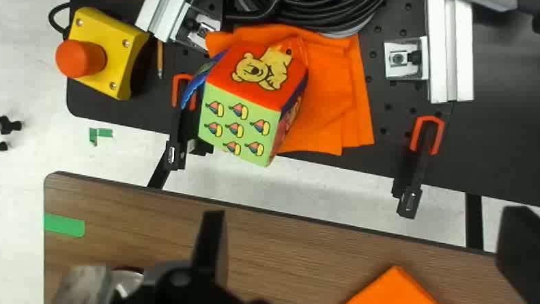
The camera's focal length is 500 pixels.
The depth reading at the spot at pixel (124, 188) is 63.7 cm.
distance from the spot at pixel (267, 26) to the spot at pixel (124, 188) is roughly 27.7 cm
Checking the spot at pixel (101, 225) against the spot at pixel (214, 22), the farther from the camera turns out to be the spot at pixel (101, 225).
